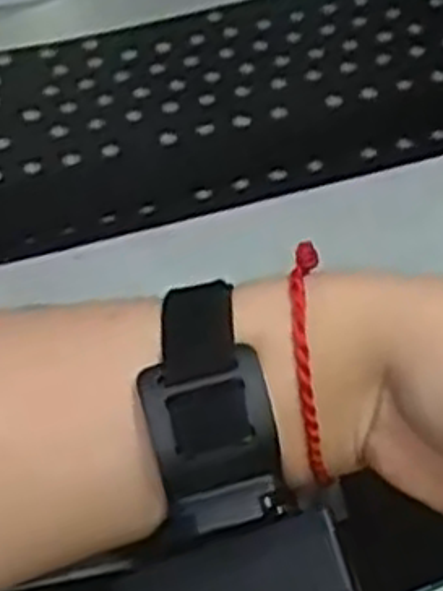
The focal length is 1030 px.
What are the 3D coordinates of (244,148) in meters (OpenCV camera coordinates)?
(0.011, -0.071, 0.519)

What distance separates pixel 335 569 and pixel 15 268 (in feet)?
0.77

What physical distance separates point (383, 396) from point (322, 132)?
25.5 cm

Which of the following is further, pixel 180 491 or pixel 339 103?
pixel 339 103

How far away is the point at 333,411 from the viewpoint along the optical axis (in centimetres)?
29.6

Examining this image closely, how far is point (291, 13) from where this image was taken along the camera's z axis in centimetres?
60.0

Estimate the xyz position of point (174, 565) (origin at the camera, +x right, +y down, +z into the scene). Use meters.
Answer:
(-0.014, 0.080, 0.298)

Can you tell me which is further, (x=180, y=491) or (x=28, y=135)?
(x=28, y=135)

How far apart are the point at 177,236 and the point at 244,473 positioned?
0.675ft

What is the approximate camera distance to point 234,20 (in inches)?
23.57

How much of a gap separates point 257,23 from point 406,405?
14.06 inches

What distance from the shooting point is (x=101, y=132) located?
1.703ft

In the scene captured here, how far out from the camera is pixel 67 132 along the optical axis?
51.7 cm

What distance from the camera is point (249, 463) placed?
29.8 centimetres

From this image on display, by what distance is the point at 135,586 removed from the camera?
0.977 feet

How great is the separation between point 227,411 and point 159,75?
12.18 inches

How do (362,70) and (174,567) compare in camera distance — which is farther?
(362,70)

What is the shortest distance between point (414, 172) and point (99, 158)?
0.503 feet

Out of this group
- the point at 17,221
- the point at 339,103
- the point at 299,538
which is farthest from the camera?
the point at 339,103

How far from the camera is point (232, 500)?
0.991ft

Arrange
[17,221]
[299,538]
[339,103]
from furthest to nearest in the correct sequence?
[339,103], [17,221], [299,538]

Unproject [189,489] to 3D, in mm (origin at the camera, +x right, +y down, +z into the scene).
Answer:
(-9, 57, 297)

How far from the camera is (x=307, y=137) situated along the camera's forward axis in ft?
1.71
